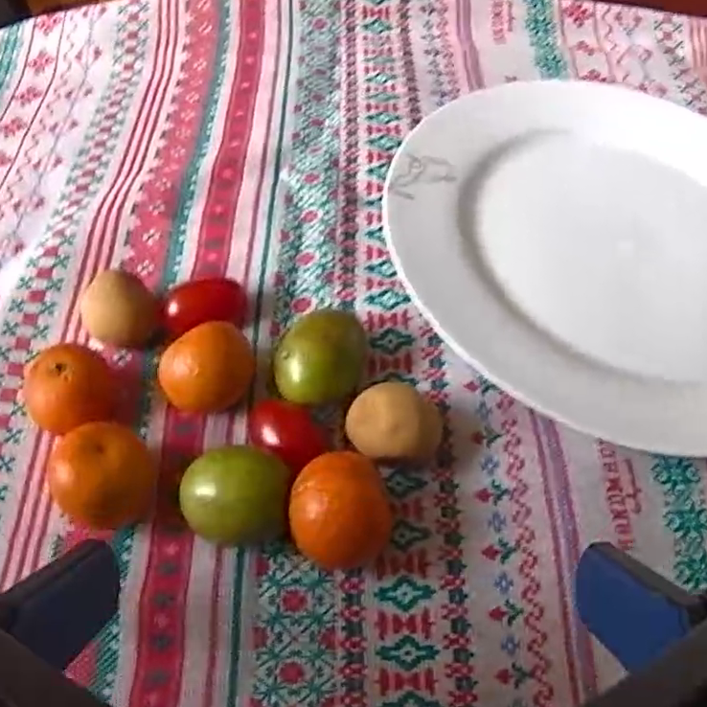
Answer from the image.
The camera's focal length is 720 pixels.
<question>the yellowish round fruit at pixel (392, 424) or the white plate nearer to camera</question>
<answer>yellowish round fruit</answer>
<question>Which is closer to the camera if you compare the orange at pixel (338, 503) and the cherry tomato at pixel (205, 300)?</question>
<answer>orange</answer>
<question>Tell me how wide the yellowish round fruit at pixel (392, 424) is. Answer in centimeters. Just the number.</question>
<answer>2.9</answer>
<question>How wide must the gripper open to fit around the orange at pixel (338, 503) in centimeters? Just the number.</question>
<answer>2.7</answer>
